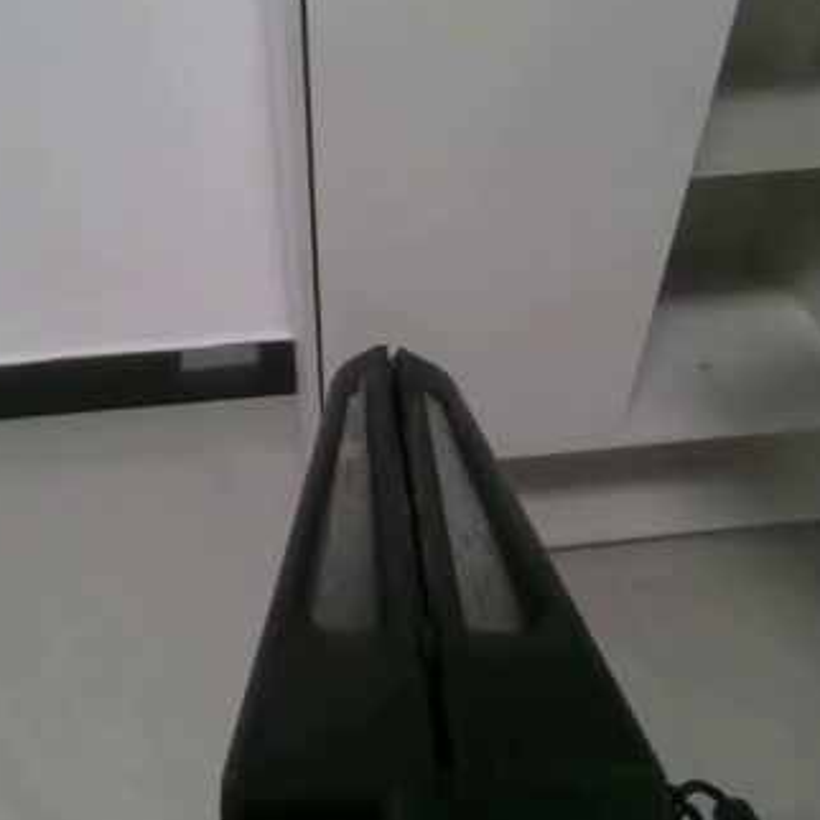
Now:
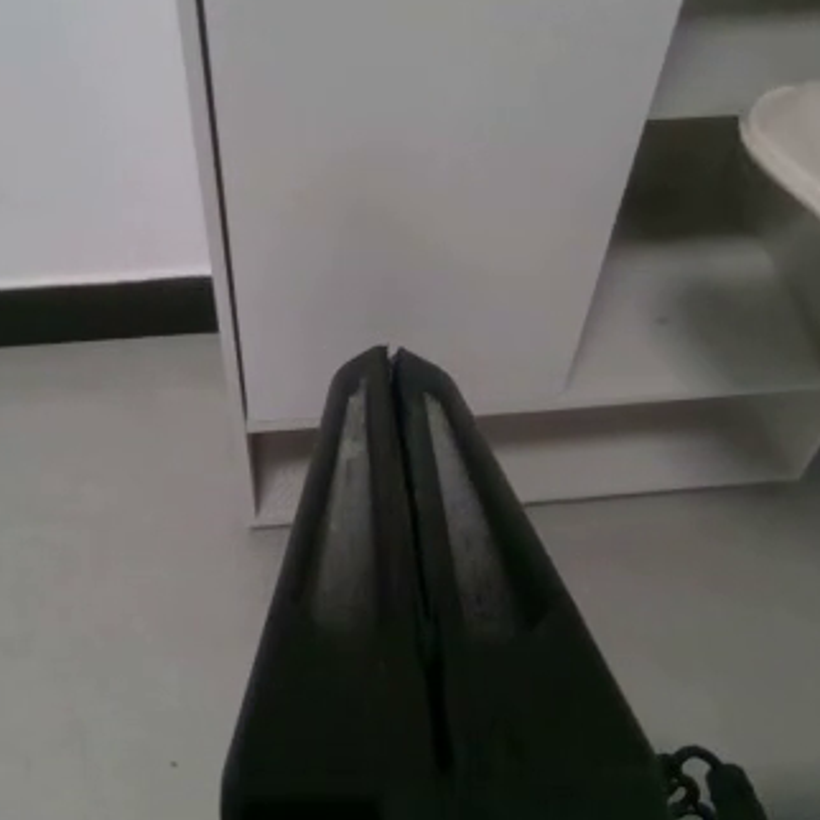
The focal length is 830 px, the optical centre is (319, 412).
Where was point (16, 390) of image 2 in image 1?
[94, 451]
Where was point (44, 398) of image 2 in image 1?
[120, 458]
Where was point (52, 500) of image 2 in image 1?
[133, 551]
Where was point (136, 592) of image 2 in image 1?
[218, 635]
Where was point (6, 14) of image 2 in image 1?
[102, 107]
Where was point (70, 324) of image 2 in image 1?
[142, 389]
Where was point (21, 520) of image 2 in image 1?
[104, 571]
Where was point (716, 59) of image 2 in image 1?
[744, 126]
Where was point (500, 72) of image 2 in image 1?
[564, 137]
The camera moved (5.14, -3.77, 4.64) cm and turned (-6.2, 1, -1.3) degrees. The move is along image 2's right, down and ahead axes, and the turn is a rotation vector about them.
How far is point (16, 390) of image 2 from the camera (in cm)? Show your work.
Same point in image 1: (94, 451)
Lens distortion: small
With the camera's turn undone = (94, 451) rotated by (6.2, -1, 1.3) degrees = (78, 356)
Shift in x = 78 - 16 = 62 px
Pixels from centre = 78 - 319 = -241 px
Depth = (focal length · move right - pixels from centre · move ahead) / shift = (830 · 5.14 - (-241) · 4.64) / 62 = (4266.2 - (-1118.24)) / 62 = 5384.44 / 62 = 86.8 cm
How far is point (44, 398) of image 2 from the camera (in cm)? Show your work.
Same point in image 1: (120, 458)
Lens distortion: small
With the camera's turn undone = (120, 458) rotated by (6.2, -1, 1.3) degrees = (105, 363)
Shift in x = 105 - 44 = 61 px
Pixels from centre = 105 - 319 = -214 px
Depth = (focal length · move right - pixels from centre · move ahead) / shift = (830 · 5.14 - (-214) · 4.64) / 61 = (4266.2 - (-992.96)) / 61 = 5259.16 / 61 = 86.2 cm
